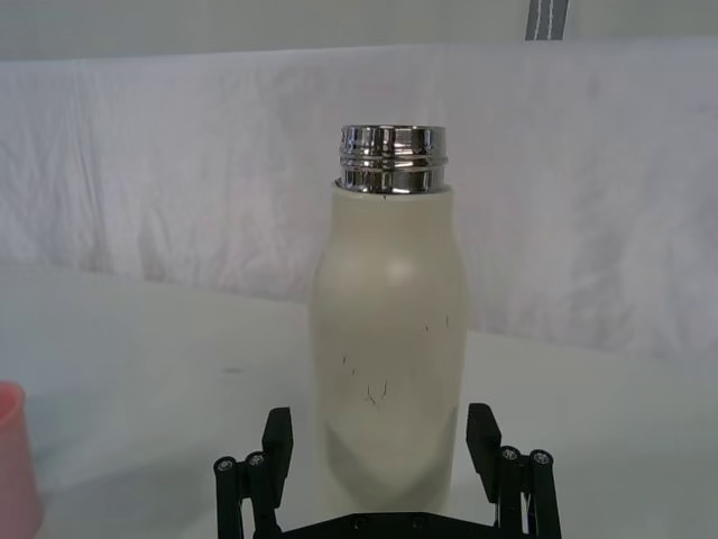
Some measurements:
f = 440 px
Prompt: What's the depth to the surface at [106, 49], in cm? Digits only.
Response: 92.1

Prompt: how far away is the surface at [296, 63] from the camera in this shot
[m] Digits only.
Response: 0.539

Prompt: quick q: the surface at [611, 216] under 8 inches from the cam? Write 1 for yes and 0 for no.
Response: 0

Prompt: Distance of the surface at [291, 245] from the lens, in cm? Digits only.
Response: 61.9

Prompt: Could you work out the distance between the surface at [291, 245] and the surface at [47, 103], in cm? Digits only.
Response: 45.7

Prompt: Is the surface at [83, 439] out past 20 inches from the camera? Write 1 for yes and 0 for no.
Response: 0

